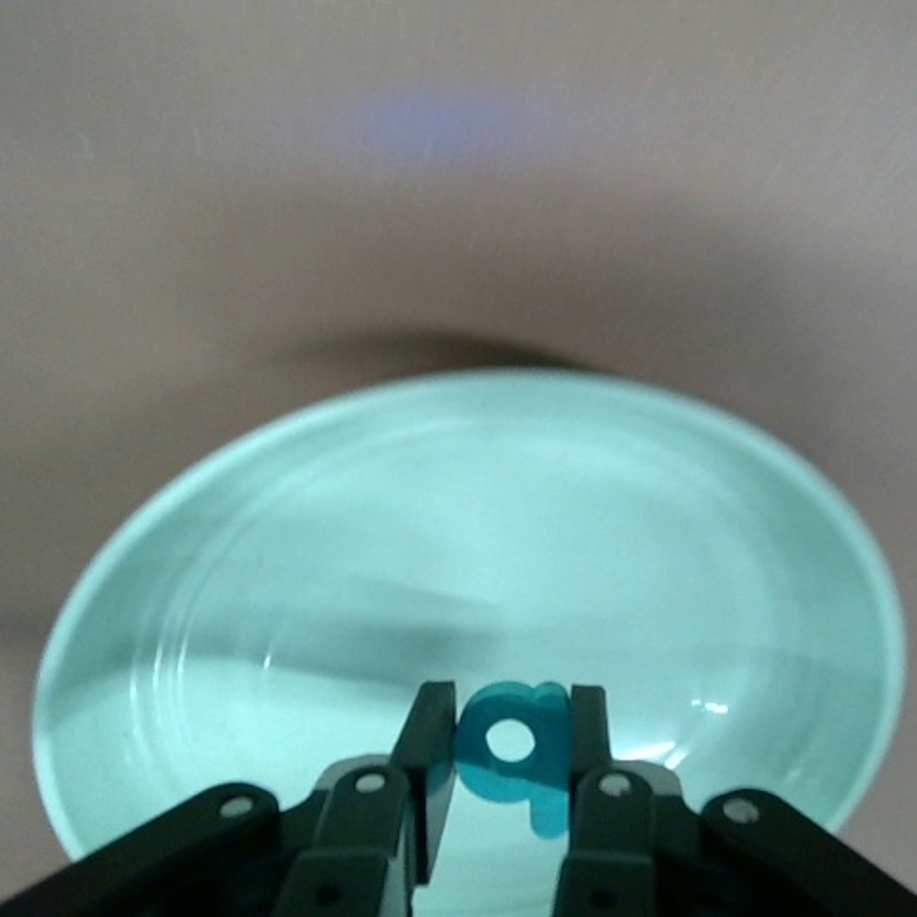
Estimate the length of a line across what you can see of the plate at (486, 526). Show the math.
True size ~ 17.6 cm
Edge pixels: (57, 622), (895, 590)
Size in the image = sqrt((895 - 57)**2 + (622 - 590)**2) = 839 px
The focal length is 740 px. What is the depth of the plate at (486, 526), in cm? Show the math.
Depth = focal length * true size / size in the image = 740 * 17.6 / 839 = 15.5 cm
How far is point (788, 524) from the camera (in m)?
0.17
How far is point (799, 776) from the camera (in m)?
0.21
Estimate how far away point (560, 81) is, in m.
0.14
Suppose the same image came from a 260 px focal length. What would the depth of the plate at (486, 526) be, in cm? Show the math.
Depth = focal length * true size / size in the image = 260 * 17.6 / 839 = 5.5 cm
